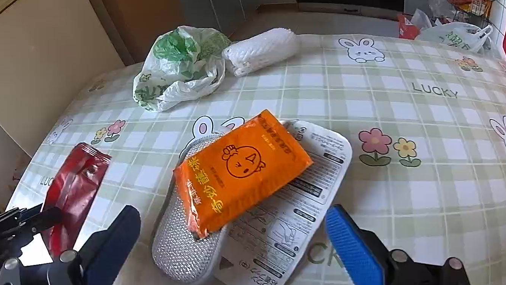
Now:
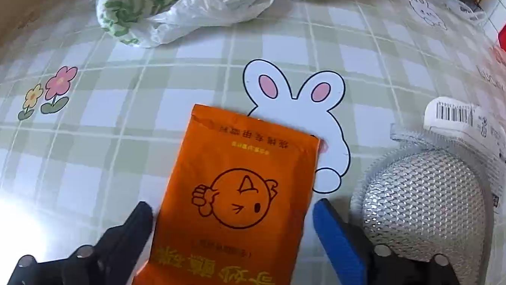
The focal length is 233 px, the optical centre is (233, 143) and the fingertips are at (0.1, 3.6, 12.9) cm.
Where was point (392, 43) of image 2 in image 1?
[298, 90]
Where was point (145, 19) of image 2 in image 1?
[155, 98]
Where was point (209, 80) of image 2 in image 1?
[179, 127]
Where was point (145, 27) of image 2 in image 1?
[155, 102]
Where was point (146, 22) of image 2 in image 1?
[156, 99]
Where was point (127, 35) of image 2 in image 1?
[147, 106]
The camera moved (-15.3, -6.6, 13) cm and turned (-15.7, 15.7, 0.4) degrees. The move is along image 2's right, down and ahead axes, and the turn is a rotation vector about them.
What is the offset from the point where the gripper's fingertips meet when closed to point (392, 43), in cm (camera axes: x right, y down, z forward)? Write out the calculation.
In image 1: (298, 90)
Lens distortion: too large to triangulate
Depth by eye ≈ 17.8 cm
Right of the camera ≈ 16.0 cm
Down from the camera ≈ -10.0 cm
From the fingertips = (right, down, depth) − fingertips = (16.0, -10.0, 17.8) − (0.1, 3.6, 12.9) = (15.9, -13.6, 4.9) cm
Is that point where the fingertips would close? no
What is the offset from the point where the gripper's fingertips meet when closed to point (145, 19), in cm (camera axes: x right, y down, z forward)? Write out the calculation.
In image 1: (155, 98)
Lens distortion: significant, but it mostly cancels in the depth
Corrected for the turn = (155, 98) rotated by (15.7, -15.7, -0.4) degrees = (59, 13)
Shift in x = 59 − 145 = -86 px
Pixels from centre = 59 − 233 = -174 px
Depth = (focal length × move right − pixels from centre × move ahead) / shift = (233 × (-15.3) − (-174) × 13) / (-86) = (-3564.9 − (-2262)) / (-86) = -1302.9 / (-86) = 15.2 cm
Right of the camera ≈ -6.8 cm
Down from the camera ≈ -9.6 cm
From the fingertips = (right, down, depth) − fingertips = (-6.8, -9.6, 15.2) − (0.1, 3.6, 12.9) = (-6.9, -13.2, 2.3) cm
Is that point where the fingertips would close? no
